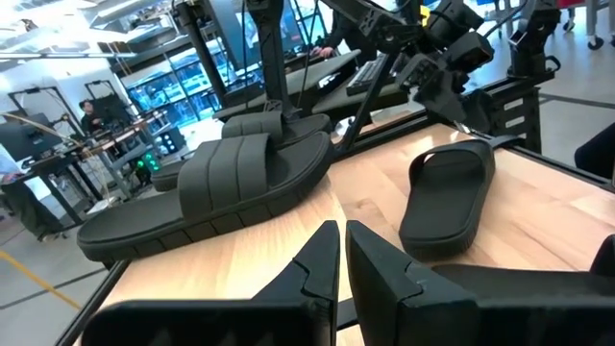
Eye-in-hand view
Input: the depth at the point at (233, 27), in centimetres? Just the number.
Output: 103.2
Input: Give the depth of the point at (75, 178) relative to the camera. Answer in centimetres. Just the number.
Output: 370.5
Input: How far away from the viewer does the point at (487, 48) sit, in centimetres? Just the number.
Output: 46.0
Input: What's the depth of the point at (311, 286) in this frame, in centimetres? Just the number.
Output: 6.1
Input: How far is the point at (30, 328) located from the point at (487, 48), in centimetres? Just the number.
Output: 300.4
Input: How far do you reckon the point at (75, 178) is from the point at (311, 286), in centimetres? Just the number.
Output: 461.0
